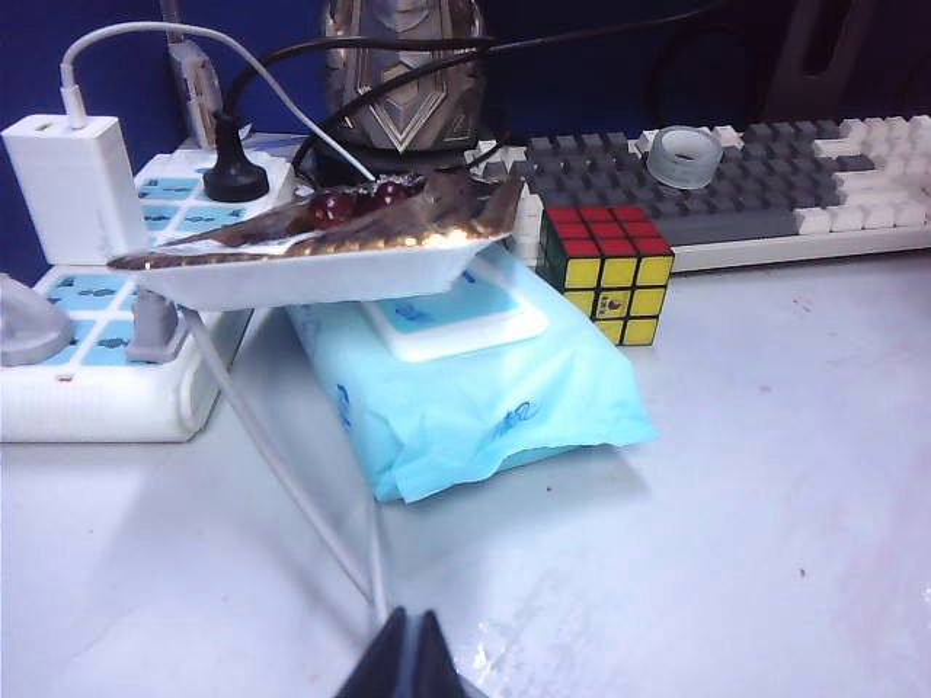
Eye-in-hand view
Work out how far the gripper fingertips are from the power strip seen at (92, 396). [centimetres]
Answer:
23.2
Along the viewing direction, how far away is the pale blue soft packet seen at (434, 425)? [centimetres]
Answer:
23.7
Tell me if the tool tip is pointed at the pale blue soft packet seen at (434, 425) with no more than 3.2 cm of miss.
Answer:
nope
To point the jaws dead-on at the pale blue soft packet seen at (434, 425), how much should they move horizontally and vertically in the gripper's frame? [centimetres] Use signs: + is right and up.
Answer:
(-0.8, -5.9)
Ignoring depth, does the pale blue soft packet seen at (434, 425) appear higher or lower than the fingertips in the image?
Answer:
higher
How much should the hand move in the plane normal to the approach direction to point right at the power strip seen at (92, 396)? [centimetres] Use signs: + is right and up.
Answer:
(-15.0, -6.9)
